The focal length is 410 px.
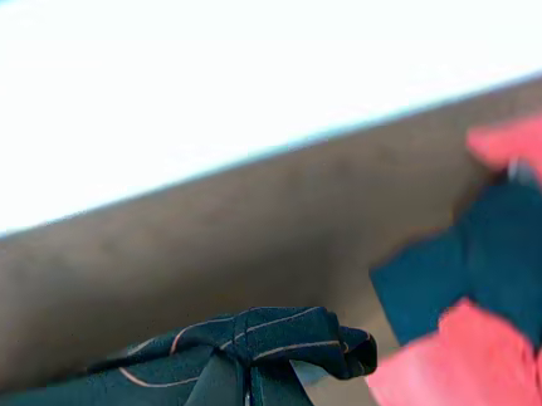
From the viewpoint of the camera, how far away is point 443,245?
0.560 meters

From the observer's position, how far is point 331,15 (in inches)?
20.67

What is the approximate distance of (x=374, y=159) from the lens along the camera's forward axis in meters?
0.673

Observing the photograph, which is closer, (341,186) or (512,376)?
(512,376)

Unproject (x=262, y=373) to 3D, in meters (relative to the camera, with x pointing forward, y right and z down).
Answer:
(0.070, -0.002, 0.030)

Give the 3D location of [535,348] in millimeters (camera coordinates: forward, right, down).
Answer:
(460, 288, 160)

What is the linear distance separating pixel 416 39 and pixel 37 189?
65.2 cm

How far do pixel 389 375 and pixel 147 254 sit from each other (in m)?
0.415

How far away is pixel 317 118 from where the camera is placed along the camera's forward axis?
66.7 centimetres

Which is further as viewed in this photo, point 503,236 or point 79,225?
point 79,225

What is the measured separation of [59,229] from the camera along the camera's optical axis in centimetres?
75.9

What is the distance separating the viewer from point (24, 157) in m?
0.627

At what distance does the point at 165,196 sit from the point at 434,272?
0.461 metres

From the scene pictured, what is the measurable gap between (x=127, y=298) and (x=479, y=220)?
52.7 centimetres

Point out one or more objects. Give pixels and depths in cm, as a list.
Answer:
- red shirt [499,375]: 45.6 cm
- navy shirt [475,274]: 51.8 cm

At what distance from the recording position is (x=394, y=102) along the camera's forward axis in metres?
0.668

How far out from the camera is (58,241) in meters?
0.744

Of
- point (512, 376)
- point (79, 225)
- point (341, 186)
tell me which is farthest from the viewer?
point (79, 225)
